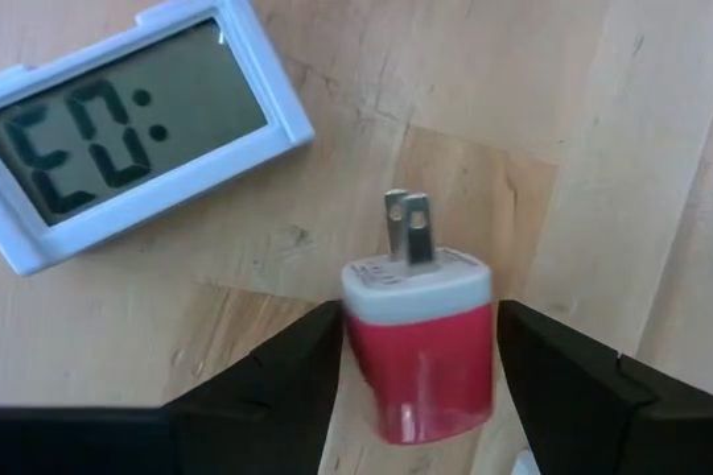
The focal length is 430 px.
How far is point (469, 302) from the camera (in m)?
0.083
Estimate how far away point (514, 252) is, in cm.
11.3
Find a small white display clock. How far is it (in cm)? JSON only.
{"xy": [103, 133], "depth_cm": 7.8}
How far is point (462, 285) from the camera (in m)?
0.083
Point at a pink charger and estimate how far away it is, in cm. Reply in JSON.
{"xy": [416, 289], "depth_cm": 8.1}
